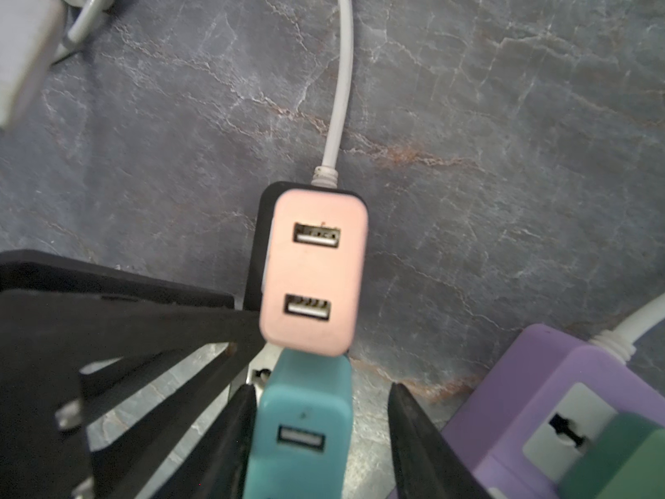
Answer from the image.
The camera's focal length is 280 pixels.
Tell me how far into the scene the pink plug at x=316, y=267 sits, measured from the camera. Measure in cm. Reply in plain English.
The pink plug at x=316, y=267 lies at roughly 7.6 cm from the camera.
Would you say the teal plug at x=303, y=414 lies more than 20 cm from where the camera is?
No.
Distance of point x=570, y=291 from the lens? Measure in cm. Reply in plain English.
Point x=570, y=291 is at a depth of 14.1 cm.
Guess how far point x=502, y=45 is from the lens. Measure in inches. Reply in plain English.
In camera coordinates, point x=502, y=45 has a depth of 5.7 in.
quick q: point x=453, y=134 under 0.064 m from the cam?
No.
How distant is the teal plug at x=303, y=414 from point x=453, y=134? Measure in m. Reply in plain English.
Measured in 3D, the distance from point x=453, y=134 to the teal plug at x=303, y=414 is 0.140 m.
